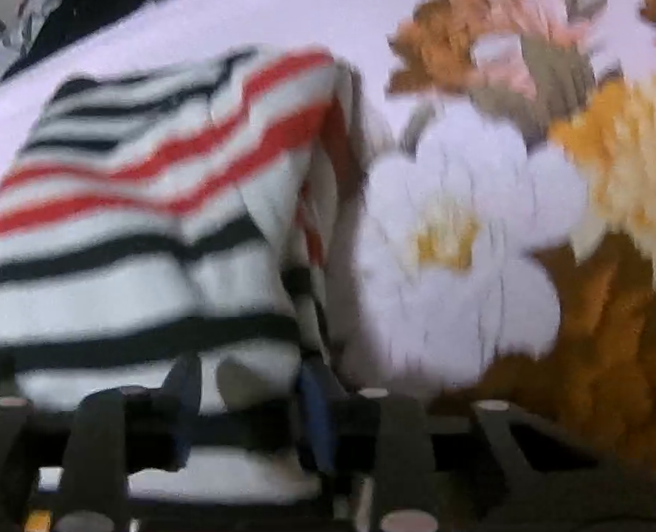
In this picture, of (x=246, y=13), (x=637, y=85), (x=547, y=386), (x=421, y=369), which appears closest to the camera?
(x=547, y=386)

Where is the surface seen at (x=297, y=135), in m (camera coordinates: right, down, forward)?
(-0.013, -0.059, 0.244)

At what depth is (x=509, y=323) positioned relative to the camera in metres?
0.203

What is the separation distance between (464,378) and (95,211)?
0.179 meters

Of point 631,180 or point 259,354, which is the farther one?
point 631,180

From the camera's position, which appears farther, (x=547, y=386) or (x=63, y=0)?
(x=63, y=0)

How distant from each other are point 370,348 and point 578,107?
15.7 cm

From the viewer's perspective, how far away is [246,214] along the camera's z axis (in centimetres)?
22.4

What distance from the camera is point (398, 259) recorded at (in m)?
0.238

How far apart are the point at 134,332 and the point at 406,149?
0.518 ft

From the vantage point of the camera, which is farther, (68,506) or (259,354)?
(259,354)

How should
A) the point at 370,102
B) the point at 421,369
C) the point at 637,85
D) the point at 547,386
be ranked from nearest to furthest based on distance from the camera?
the point at 547,386 < the point at 421,369 < the point at 637,85 < the point at 370,102

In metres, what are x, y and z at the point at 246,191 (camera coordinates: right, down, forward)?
(-0.034, -0.032, 0.230)

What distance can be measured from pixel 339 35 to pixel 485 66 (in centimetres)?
11.3

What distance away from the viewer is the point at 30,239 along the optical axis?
0.797ft

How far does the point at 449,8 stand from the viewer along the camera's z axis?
0.324 metres

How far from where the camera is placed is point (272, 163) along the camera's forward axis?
234mm

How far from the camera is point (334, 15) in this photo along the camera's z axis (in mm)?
366

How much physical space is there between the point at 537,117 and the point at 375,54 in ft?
0.389

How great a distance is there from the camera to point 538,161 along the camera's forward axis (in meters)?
0.239

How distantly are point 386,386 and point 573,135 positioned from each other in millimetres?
147

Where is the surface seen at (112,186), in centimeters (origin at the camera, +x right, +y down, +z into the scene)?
(-10.7, -4.0, 25.7)

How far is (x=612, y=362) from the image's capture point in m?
0.181
